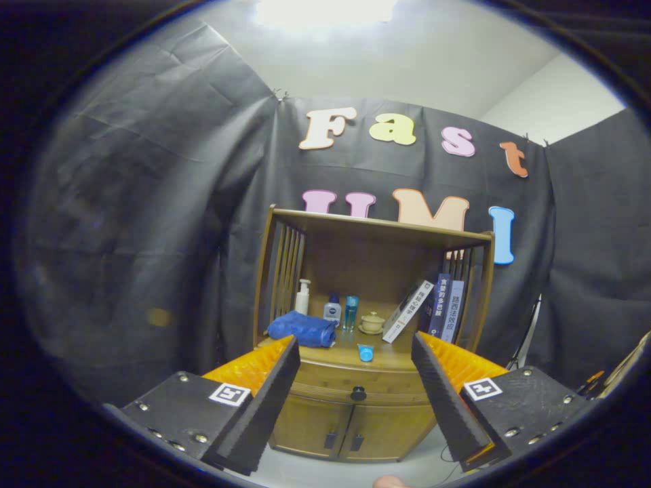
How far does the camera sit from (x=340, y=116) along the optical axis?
1062 mm

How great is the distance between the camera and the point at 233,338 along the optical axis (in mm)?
833

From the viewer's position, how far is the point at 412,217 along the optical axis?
0.90 m

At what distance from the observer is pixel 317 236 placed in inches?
34.30

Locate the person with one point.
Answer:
(391, 482)

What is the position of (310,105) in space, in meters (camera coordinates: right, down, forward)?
(-0.125, -0.974, 1.109)

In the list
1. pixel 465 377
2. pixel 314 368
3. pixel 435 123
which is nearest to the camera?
pixel 465 377

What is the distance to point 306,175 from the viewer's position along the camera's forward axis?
1014 mm

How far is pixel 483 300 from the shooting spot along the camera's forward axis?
417mm

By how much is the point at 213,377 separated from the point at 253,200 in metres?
0.97

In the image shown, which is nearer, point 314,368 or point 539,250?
point 314,368

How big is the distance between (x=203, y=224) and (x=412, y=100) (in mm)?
1557

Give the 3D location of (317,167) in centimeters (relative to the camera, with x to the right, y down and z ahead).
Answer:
(-5.0, -42.0, 101.4)

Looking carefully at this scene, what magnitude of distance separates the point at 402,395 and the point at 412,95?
1904mm

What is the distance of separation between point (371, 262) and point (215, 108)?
1.03m

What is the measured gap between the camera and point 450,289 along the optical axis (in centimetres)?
53.8

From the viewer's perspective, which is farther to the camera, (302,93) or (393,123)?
(302,93)

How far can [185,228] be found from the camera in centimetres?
66.0
